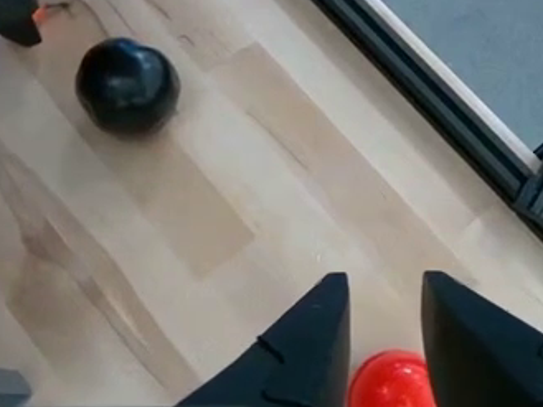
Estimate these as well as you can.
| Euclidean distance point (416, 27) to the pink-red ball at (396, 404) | 133 cm. |
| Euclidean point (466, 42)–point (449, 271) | 126 cm. |
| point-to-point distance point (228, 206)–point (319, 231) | 6 cm. |
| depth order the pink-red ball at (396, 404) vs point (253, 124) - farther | Point (253, 124). |
